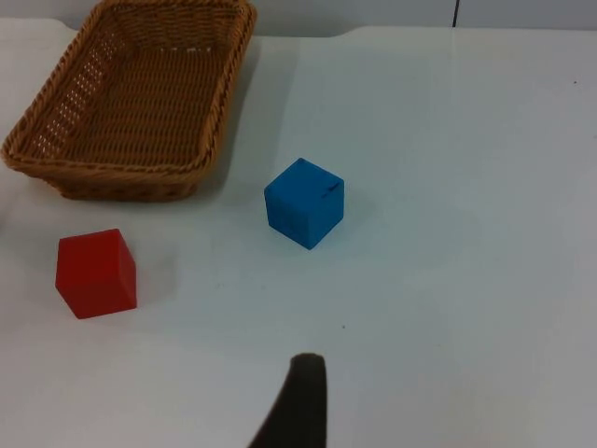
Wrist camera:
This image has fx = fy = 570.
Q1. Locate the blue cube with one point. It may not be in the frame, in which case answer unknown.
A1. x=305, y=202

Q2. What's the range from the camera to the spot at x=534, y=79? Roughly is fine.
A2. 63 centimeters.

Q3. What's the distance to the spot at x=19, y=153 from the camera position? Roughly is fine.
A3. 51 centimeters.

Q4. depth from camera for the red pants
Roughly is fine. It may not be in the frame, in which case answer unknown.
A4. unknown

